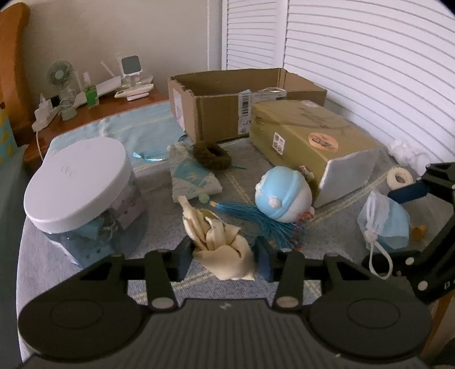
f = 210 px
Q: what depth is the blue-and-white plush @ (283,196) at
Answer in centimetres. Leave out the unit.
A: 15.7
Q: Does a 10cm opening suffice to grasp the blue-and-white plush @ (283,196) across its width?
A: yes
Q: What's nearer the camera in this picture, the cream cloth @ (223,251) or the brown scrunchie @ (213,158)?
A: cream cloth
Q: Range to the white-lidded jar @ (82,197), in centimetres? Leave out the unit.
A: 11.1
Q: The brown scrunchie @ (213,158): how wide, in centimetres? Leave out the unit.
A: 4.3
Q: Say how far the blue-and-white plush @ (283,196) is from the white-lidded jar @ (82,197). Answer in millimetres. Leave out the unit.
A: 141
